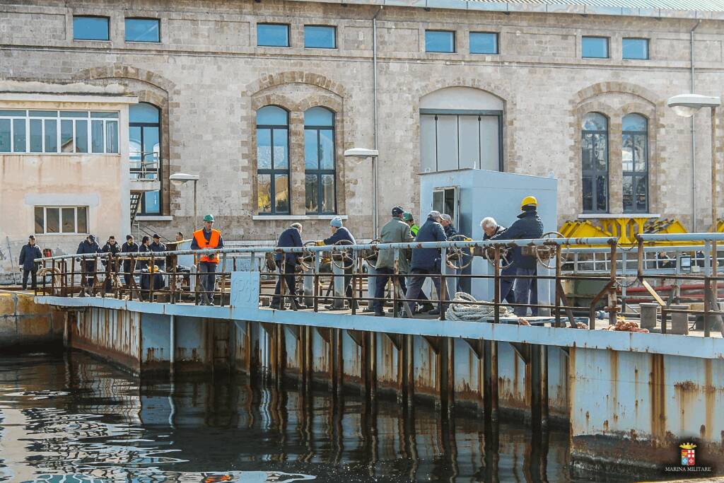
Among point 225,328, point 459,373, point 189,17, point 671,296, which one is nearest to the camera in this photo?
point 671,296

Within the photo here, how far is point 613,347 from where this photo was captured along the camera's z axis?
37.2ft

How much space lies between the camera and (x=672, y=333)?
11.1 metres

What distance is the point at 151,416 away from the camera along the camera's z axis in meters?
17.3

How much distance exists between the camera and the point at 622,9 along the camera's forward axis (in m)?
38.5

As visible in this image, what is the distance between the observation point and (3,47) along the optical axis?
34.1m

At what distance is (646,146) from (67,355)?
77.8 ft

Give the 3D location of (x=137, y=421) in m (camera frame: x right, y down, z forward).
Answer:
(-3.57, 2.85, 16.91)

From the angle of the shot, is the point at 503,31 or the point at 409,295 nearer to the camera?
the point at 409,295

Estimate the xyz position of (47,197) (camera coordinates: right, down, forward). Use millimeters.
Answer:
(-9456, -1316, 31938)

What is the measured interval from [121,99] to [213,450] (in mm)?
20151

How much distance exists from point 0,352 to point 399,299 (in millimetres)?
15292

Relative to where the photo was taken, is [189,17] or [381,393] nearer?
[381,393]

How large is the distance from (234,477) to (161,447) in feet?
7.86

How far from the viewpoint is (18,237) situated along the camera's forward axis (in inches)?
1238

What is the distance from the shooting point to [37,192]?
104 ft

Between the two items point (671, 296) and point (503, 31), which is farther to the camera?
point (503, 31)

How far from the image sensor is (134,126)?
35656 millimetres

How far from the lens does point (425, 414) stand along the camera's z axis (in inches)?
609

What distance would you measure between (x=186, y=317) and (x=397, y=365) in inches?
252

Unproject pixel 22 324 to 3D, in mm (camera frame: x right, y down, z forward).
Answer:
(-8475, 2086, 26594)

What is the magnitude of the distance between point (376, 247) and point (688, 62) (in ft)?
93.6

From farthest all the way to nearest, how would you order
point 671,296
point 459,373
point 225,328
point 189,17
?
1. point 189,17
2. point 225,328
3. point 459,373
4. point 671,296
